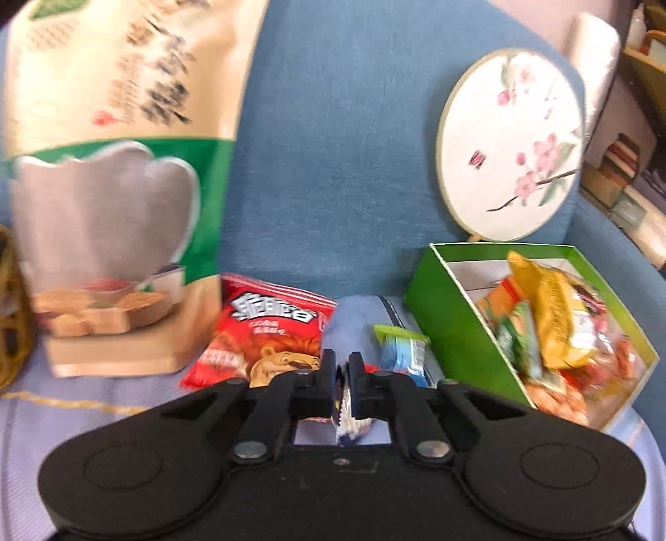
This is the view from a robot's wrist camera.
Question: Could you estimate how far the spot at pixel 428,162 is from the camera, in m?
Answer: 0.237 metres

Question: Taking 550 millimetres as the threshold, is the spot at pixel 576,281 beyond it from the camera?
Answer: No

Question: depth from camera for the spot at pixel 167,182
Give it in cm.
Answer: 14.0 centimetres

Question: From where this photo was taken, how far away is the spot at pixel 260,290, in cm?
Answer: 22.3 centimetres

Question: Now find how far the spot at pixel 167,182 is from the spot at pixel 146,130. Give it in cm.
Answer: 3.2 centimetres

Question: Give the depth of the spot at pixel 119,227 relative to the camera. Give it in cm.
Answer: 13.1 centimetres

